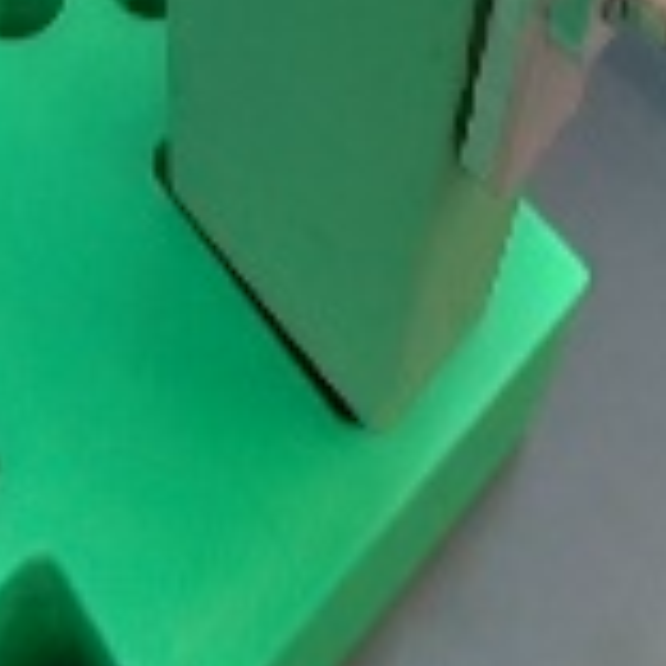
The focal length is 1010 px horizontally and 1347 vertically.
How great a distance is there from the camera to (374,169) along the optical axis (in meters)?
0.143

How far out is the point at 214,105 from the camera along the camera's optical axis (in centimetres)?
16.5

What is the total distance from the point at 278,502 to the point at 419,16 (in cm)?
7.7

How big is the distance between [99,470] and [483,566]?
93 millimetres

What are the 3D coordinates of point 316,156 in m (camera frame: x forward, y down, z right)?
(0.151, -0.020, -0.002)

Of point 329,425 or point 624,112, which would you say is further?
point 624,112

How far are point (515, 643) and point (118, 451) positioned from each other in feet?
0.310

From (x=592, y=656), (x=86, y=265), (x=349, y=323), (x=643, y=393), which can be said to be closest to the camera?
(x=349, y=323)

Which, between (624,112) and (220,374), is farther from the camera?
(624,112)

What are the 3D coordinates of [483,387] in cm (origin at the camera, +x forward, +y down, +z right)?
(18.9, 0.7, 2.7)

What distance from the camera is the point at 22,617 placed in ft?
0.578

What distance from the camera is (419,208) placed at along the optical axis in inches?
5.51

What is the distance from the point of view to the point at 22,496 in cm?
17.1

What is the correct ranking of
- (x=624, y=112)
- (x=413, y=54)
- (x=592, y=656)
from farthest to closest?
(x=624, y=112)
(x=592, y=656)
(x=413, y=54)

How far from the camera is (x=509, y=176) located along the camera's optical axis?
0.424 feet

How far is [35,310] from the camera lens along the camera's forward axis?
0.185 m

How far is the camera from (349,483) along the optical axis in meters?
0.179

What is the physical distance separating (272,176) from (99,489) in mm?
50

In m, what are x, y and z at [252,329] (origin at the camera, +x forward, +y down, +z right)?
(0.188, -0.001, -0.015)

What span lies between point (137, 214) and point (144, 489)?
44 mm

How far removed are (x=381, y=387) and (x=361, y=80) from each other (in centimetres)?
4.7

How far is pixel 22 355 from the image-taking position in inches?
7.13

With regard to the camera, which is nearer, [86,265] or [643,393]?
[86,265]
